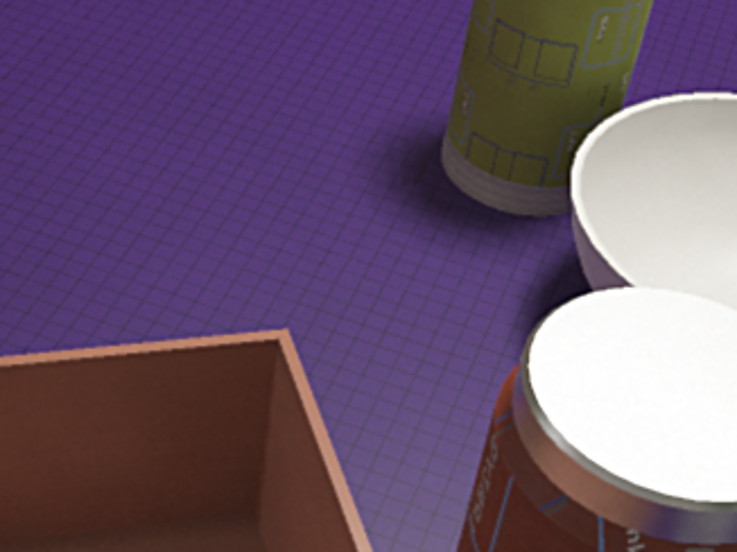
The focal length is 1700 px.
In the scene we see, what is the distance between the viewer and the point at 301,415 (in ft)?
1.629

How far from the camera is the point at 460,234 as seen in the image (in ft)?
2.293

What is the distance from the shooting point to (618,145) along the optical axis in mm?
674

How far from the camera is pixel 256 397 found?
52.8cm

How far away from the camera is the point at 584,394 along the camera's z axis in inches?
16.26

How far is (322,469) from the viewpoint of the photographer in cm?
48.1

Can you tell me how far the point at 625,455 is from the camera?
0.399 m

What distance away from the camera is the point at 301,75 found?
2.534ft

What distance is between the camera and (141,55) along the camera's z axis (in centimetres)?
76.7
